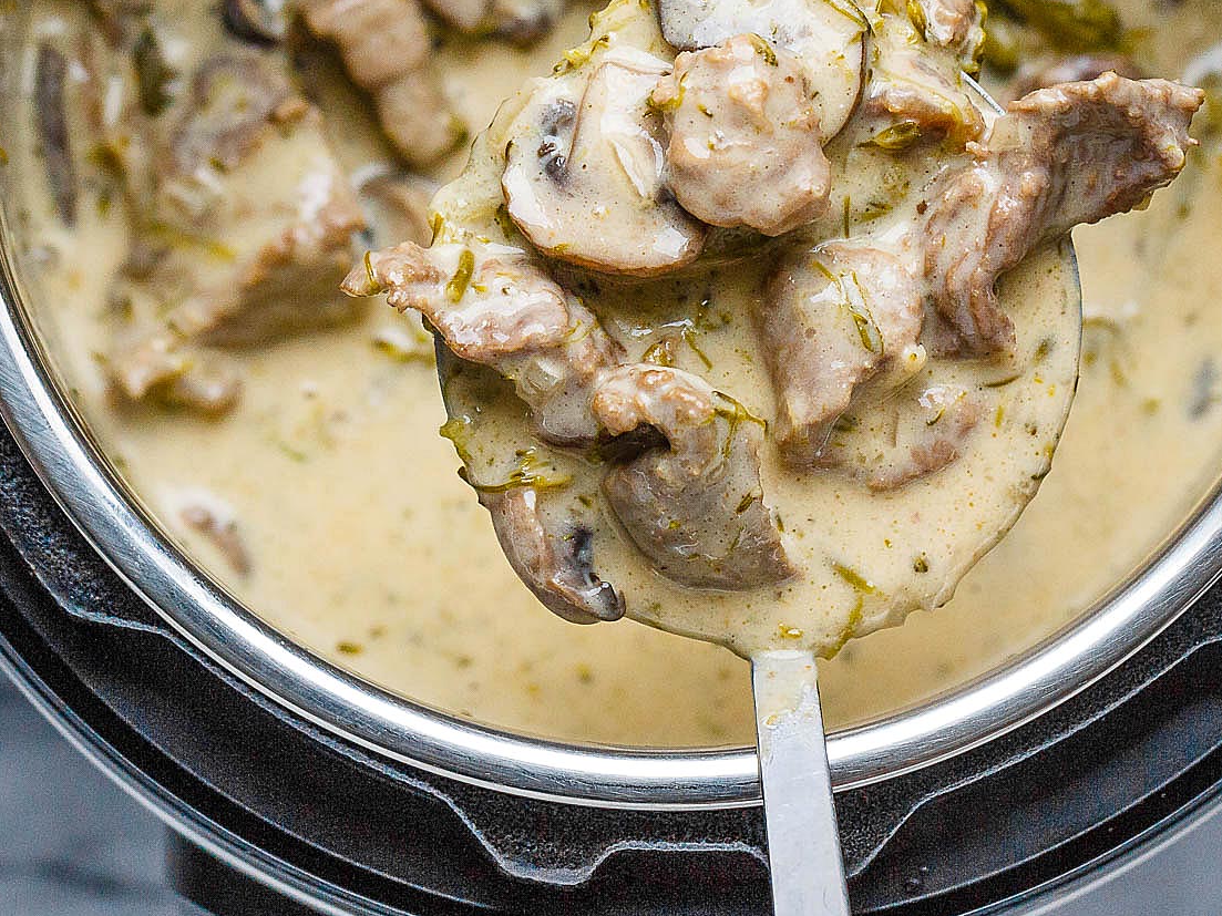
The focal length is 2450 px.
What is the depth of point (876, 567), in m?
0.369
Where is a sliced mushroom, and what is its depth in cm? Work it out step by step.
Pixel: (602, 154)
Edges: (598, 13), (602, 270)
Span in the image = √((602 − 598)² + (270 − 13)²) = 257 px
Actual span ≈ 3.7 cm
Distance = focal length × actual span / span in the image = 2450 × 3.7 / 257 = 35.3 cm
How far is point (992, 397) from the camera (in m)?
0.370
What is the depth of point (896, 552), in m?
0.369
